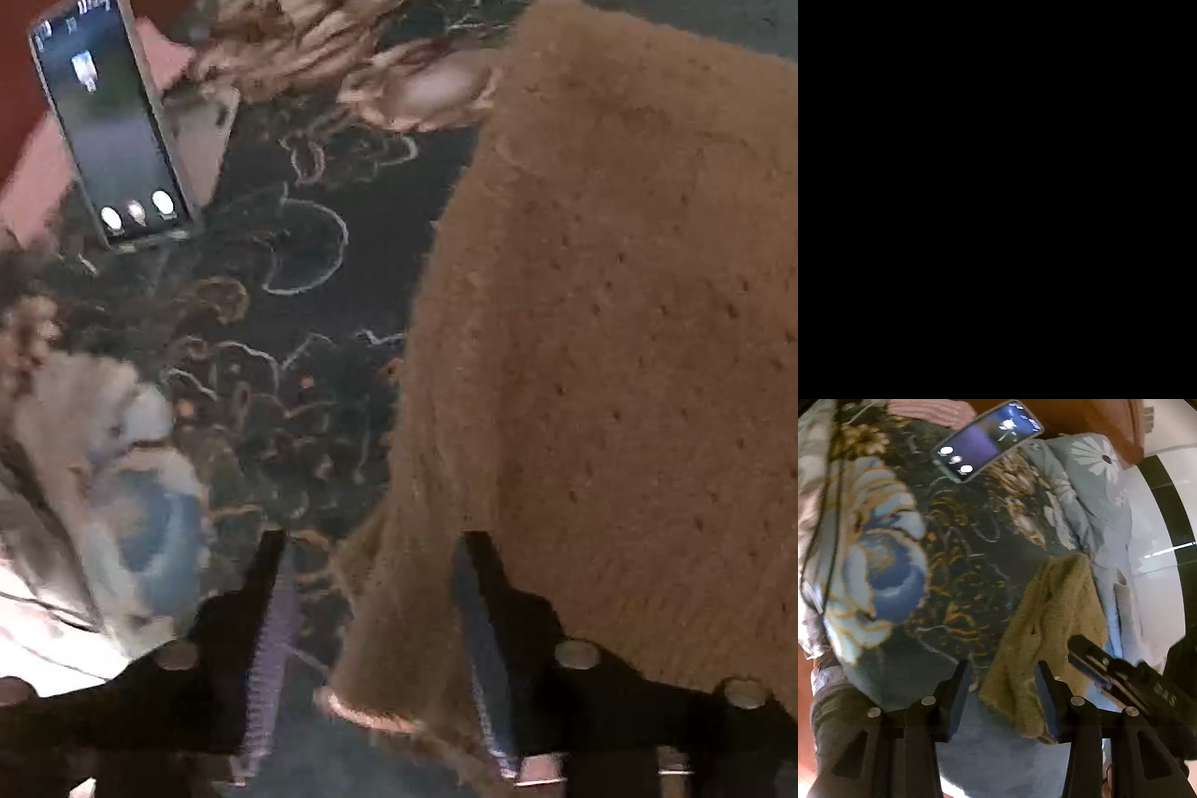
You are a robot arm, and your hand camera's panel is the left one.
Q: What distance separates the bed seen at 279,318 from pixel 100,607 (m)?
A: Roughly 0.186 metres in a straight line.
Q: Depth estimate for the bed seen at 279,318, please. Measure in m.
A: Roughly 0.282 metres.
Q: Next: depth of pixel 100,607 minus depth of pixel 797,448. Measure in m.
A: 0.131 metres.
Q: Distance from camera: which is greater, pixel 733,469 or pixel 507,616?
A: The more distant is pixel 733,469.
